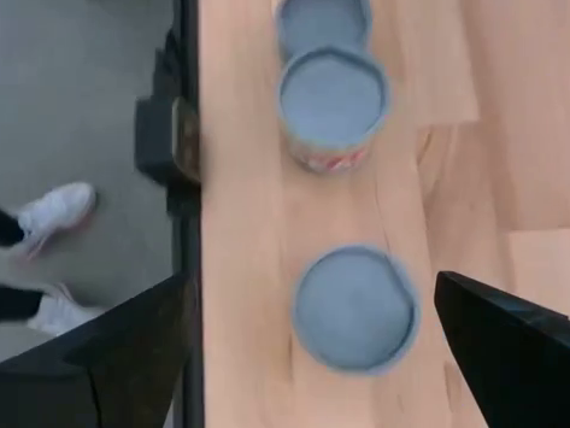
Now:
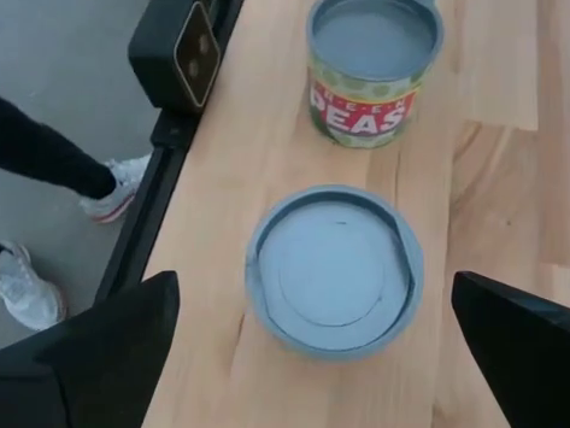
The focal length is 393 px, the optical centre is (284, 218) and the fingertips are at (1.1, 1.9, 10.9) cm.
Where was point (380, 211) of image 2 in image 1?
[376, 256]
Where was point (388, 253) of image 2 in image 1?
[389, 284]
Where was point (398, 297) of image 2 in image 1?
[403, 316]
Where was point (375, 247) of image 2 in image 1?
[378, 283]
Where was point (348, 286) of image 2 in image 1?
[366, 316]
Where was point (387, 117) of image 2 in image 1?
[358, 156]
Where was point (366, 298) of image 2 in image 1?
[380, 322]
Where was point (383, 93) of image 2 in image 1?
[352, 147]
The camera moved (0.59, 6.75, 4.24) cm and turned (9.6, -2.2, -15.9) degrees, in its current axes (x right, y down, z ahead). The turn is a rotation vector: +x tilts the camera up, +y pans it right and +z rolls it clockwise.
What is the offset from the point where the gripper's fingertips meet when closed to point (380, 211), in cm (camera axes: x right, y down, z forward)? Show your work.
In image 1: (376, 256)
Lens distortion: small
With the camera's turn undone = (376, 256) rotated by (-9.6, 2.2, 15.9) degrees = (372, 351)
Shift in y = 351 - 211 = 140 px
Pixels from centre = 351 - 218 = 133 px
Depth = (focal length * move down - pixels from centre * move ahead) / shift = (393 * 6.75 - 133 * 4.24) / 140 = (2652.75 - 563.92) / 140 = 2088.83 / 140 = 14.9 cm
Right of the camera = (x - centre x) * depth / focal length = (380 - 284) * 14.9 / 393 = 3.6 cm
Down from the camera = (y - centre y) * depth / focal length = (211 - 218) * 14.9 / 393 = -0.3 cm
From the fingertips = (right, down, depth) - fingertips = (3.6, -0.3, 14.9) - (1.1, 1.9, 10.9) = (2.5, -2.2, 4.0) cm
Between the fingers? no
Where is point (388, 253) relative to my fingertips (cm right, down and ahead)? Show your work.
In image 1: (389, 284)
Lens distortion: small
With the camera's turn undone = (389, 284) rotated by (-9.6, 2.2, 15.9) degrees = (378, 385)
Shift in y = 385 - 253 = 132 px
Pixels from centre = 385 - 218 = 167 px
Depth = (focal length * move down - pixels from centre * move ahead) / shift = (393 * 6.75 - 167 * 4.24) / 132 = (2652.75 - 708.08) / 132 = 1944.67 / 132 = 14.7 cm
Right of the camera = (x - centre x) * depth / focal length = (388 - 284) * 14.7 / 393 = 3.9 cm
Down from the camera = (y - centre y) * depth / focal length = (253 - 218) * 14.7 / 393 = 1.3 cm
From the fingertips = (right, down, depth) - fingertips = (3.9, 1.3, 14.7) - (1.1, 1.9, 10.9) = (2.8, -0.6, 3.8) cm
Between the fingers? no
